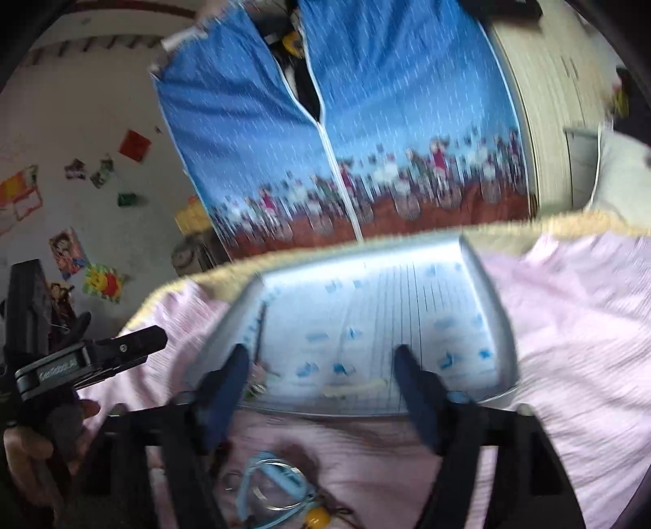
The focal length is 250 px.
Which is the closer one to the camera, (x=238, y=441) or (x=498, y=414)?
(x=498, y=414)

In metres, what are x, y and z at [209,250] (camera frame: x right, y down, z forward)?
(-0.645, -0.190, 1.337)

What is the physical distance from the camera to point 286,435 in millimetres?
193

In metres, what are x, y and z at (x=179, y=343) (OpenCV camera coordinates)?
(-0.234, 0.099, 0.356)

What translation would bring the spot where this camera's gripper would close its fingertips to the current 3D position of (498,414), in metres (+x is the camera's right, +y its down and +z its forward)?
(0.063, 0.011, -0.065)

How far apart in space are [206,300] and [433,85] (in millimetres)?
944

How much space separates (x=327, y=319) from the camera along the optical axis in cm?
31.7

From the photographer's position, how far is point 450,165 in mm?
741

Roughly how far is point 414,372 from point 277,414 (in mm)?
165

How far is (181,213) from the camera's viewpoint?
148.2 centimetres

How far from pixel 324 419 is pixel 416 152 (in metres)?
0.878

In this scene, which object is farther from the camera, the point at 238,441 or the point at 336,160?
the point at 336,160

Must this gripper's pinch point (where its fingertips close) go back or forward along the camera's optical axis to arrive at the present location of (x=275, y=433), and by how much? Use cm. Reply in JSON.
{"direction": "forward", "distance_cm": 6.8}

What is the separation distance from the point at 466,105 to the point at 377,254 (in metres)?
0.752

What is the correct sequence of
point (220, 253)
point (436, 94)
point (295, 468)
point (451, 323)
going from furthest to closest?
point (220, 253) → point (436, 94) → point (451, 323) → point (295, 468)

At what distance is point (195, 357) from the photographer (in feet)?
0.972

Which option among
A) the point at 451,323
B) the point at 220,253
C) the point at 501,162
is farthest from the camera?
the point at 220,253

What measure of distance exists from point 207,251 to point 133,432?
1421 millimetres

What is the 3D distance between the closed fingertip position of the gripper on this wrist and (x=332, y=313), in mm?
195

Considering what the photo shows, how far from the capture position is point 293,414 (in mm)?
197

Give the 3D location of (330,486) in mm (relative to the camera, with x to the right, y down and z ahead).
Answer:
(7, 152, 142)

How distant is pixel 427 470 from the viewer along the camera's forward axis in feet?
0.421

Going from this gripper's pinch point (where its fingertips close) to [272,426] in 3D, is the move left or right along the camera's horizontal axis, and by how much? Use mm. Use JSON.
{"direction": "left", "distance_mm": 47}

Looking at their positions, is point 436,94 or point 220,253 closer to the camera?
point 436,94

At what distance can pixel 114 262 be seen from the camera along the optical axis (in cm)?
157.9

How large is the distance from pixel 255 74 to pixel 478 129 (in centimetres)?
88.9

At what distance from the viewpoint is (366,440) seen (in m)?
0.166
